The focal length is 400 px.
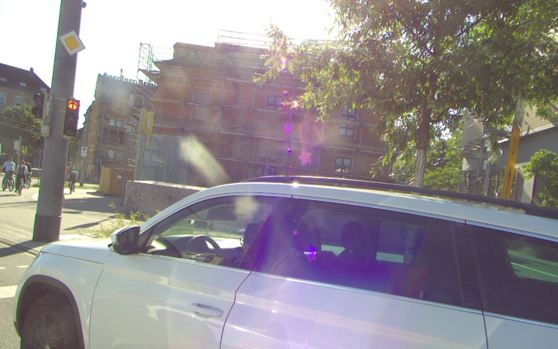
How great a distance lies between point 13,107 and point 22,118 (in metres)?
11.6

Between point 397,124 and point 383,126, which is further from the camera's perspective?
point 397,124

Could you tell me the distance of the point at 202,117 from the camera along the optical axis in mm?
34355

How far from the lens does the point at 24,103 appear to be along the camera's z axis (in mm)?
80830

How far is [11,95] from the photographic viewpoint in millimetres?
79346

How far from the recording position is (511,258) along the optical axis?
1592 millimetres

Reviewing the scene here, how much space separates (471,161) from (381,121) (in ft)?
117

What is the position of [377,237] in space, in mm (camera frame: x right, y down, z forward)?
(476, 291, 1893)

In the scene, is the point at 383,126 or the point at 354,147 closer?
the point at 383,126

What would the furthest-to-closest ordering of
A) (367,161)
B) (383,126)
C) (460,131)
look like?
(367,161) → (460,131) → (383,126)

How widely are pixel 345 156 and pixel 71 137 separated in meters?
26.1

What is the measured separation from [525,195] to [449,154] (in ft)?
85.3

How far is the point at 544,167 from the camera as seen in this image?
65.5 feet

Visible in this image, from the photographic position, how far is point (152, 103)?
34.8m

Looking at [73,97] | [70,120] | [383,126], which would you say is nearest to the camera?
[383,126]

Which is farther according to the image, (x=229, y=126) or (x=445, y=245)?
(x=229, y=126)

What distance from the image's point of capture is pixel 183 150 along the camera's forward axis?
2474cm

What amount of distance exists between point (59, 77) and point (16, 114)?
243 ft

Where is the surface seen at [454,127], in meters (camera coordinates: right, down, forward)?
(2.10, -0.54, 4.76)

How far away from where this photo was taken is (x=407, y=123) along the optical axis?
4962 millimetres

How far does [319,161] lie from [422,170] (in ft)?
88.9

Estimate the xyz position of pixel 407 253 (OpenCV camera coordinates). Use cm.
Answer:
(58, 34, 178)

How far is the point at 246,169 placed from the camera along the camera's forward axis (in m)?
32.7
